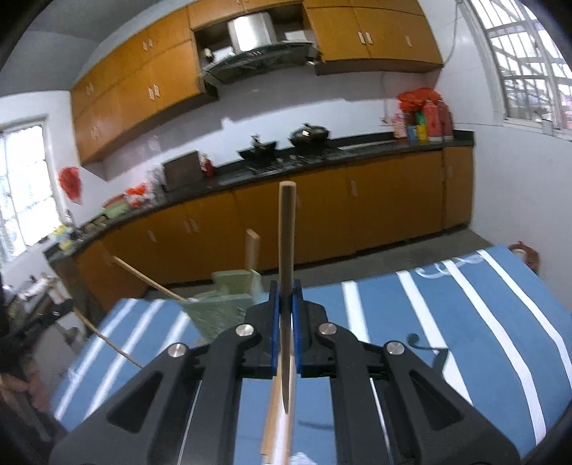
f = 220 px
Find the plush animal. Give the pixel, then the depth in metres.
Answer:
I can't find the plush animal in this picture.
Looking at this photo, is the spot at pixel [435, 165] farther from the camera than the spot at pixel [172, 127]? (Y/N)
Answer:
N
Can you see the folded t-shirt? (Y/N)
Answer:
N
Is the holder less than 0.1 metres out from the lens? (Y/N)
Answer:
N
